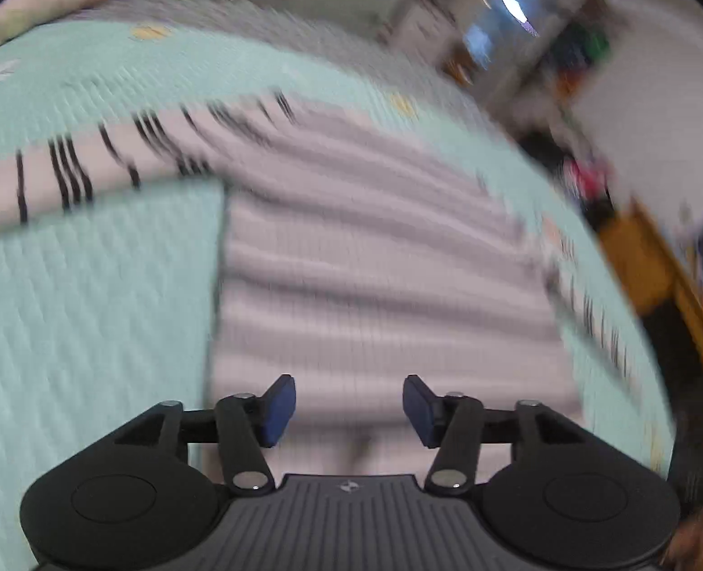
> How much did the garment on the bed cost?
I can't tell the garment's price from the photo.
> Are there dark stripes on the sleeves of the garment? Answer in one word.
Yes
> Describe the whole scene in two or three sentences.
A pale pinkish-grey top is spread out on a light green quilted cover, with its dark-striped sleeves stretched out to the sides. A black gripper with two fingers reaches in from the bottom of the view. Blurry, cluttered items can be seen in the background on the right.
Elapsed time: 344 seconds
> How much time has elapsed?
The elapsed time is 344 seconds.
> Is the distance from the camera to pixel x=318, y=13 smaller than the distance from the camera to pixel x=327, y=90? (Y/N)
N.
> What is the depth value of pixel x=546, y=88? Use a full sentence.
In this image, the depth of pixel x=546, y=88 is roughly 205.8 cm.
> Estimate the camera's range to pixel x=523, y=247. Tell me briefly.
The z-distance from the camera to pixel x=523, y=247 is 43.9 cm.
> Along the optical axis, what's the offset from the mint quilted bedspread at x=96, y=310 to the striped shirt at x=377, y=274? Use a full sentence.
Measured from the camera, the striped shirt at x=377, y=274 sits behind the mint quilted bedspread at x=96, y=310 by 10.6 cm.
